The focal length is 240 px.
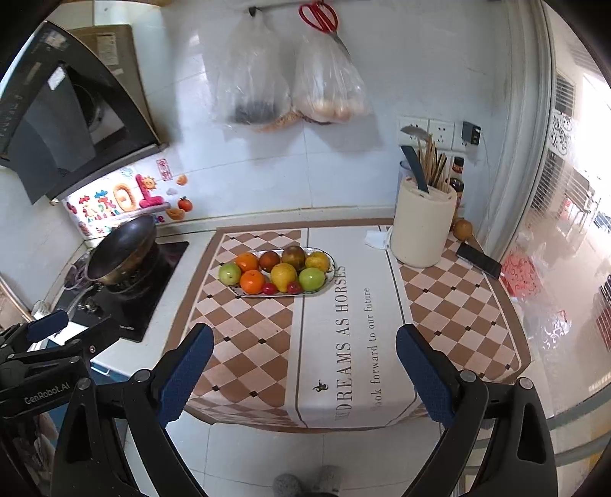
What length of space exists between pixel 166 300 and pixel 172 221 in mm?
355

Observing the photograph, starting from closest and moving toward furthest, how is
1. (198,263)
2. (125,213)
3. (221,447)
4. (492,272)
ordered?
(492,272) → (198,263) → (125,213) → (221,447)

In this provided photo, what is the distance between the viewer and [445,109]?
1.542 feet

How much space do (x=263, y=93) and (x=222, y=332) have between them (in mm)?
545

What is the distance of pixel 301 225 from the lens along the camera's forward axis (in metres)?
0.759

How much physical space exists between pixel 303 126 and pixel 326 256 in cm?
35.3

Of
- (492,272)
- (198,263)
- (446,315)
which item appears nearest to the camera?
(446,315)

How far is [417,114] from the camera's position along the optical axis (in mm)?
500

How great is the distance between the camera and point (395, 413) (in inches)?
16.25

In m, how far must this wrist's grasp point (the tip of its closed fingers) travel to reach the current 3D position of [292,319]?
0.396

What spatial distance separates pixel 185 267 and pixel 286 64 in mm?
644

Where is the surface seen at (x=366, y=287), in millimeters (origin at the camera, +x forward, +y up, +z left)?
(554, -67, -151)

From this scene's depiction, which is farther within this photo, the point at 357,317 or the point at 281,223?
the point at 281,223

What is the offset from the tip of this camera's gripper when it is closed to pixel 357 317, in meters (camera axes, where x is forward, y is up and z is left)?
(0.368, -0.091, -0.115)

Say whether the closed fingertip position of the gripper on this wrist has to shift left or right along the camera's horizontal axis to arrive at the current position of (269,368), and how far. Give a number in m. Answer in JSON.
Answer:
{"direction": "left", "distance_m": 0.071}

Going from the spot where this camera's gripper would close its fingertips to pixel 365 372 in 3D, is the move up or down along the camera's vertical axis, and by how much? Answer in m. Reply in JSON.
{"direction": "down", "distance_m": 0.180}

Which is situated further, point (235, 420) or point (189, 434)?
point (189, 434)

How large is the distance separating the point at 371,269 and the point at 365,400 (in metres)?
0.330

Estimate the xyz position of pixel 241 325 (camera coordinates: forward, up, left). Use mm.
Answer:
(513, -150, 143)

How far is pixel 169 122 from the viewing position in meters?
0.530

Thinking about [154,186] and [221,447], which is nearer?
[154,186]

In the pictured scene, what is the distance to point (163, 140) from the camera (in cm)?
57.0

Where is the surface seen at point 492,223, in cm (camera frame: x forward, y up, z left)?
(56.9, 11.5, -60.2)

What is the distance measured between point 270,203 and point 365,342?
20.08 inches

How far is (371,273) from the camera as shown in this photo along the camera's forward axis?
58.3 cm

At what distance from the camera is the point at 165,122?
52.9 cm

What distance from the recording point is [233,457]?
81.5 cm
